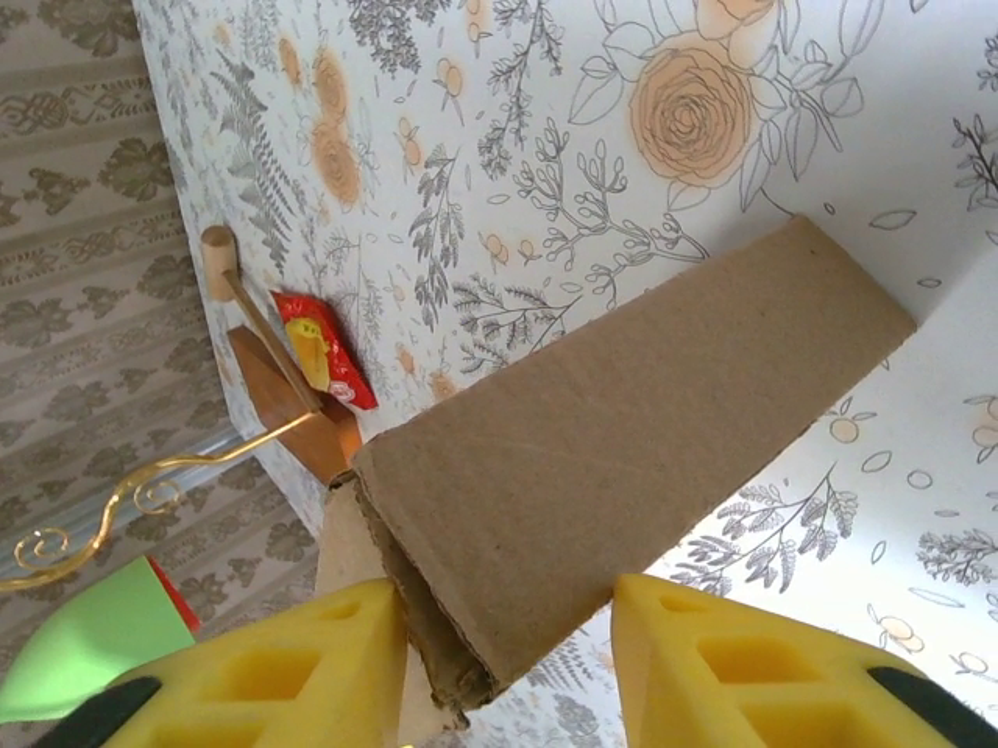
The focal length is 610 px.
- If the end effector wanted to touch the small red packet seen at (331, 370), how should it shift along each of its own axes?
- Left by 0.121 m, down by 0.110 m, forward by 0.326 m.
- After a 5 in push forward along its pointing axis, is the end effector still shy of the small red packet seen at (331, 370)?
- Yes.
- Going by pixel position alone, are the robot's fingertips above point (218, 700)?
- Yes.
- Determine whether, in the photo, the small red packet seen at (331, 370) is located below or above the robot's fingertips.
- Above.
